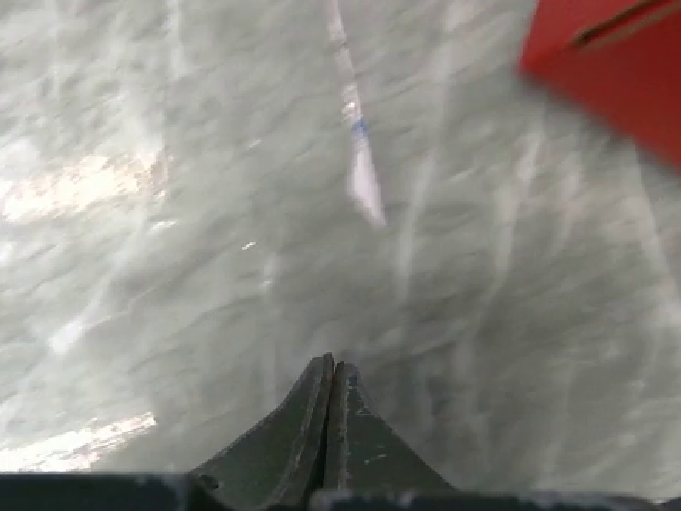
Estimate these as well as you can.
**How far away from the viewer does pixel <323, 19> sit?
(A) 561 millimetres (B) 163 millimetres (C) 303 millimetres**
(B) 163 millimetres

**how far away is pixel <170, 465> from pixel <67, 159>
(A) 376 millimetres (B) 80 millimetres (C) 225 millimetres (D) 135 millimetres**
(B) 80 millimetres

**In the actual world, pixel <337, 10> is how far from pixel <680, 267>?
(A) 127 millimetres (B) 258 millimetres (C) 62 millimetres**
(A) 127 millimetres

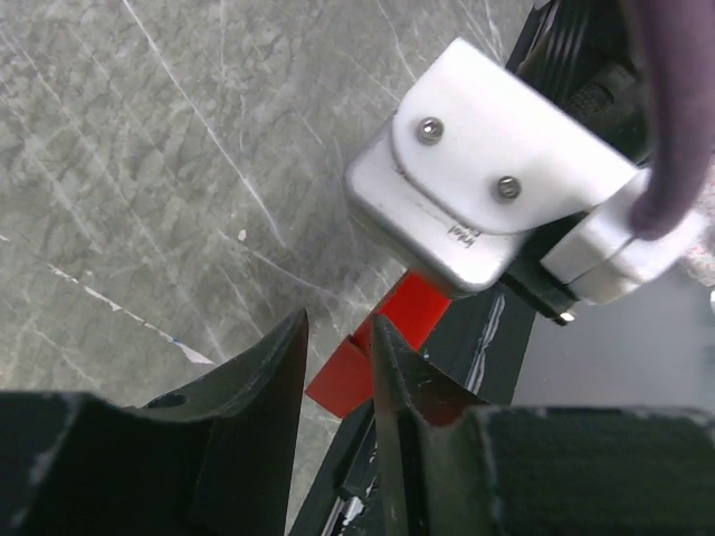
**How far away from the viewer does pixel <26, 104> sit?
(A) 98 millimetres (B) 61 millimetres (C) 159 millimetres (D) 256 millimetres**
(D) 256 millimetres

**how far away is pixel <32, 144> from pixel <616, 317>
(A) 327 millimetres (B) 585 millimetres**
(B) 585 millimetres

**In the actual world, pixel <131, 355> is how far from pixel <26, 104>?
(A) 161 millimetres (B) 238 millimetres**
(A) 161 millimetres

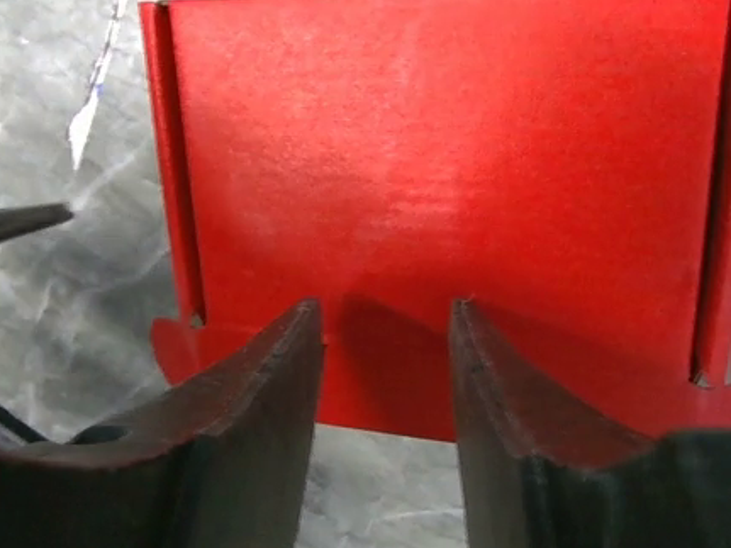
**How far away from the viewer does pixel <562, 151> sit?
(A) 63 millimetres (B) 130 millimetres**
(B) 130 millimetres

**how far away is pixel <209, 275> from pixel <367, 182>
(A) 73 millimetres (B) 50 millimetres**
(B) 50 millimetres

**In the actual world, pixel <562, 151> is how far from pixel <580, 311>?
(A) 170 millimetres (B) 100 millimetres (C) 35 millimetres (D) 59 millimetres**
(C) 35 millimetres

